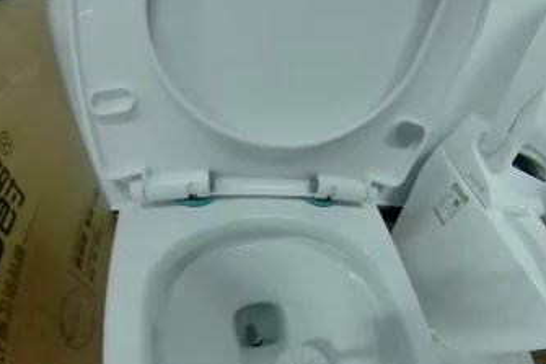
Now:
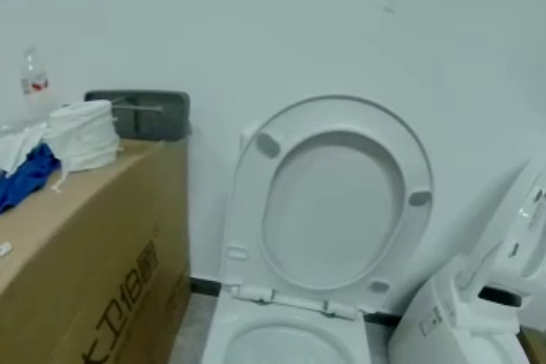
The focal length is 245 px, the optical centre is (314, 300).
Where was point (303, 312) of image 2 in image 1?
[276, 204]
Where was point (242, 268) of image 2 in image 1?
[137, 137]
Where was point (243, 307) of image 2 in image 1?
[164, 219]
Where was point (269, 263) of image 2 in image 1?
[186, 106]
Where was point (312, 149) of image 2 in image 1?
out of view
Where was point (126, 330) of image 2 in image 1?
out of view
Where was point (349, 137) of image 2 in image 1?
out of view
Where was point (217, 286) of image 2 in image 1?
hidden
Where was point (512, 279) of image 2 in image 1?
out of view
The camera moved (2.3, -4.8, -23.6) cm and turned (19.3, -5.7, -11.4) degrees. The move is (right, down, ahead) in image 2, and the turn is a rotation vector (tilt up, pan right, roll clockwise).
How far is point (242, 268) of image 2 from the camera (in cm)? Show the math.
In image 1: (137, 137)
Lens distortion: too large to triangulate
Depth by eye ≈ 47.3 cm
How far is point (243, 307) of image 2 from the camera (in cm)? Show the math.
In image 1: (164, 219)
Lens distortion: too large to triangulate
Depth by eye ≈ 52.6 cm
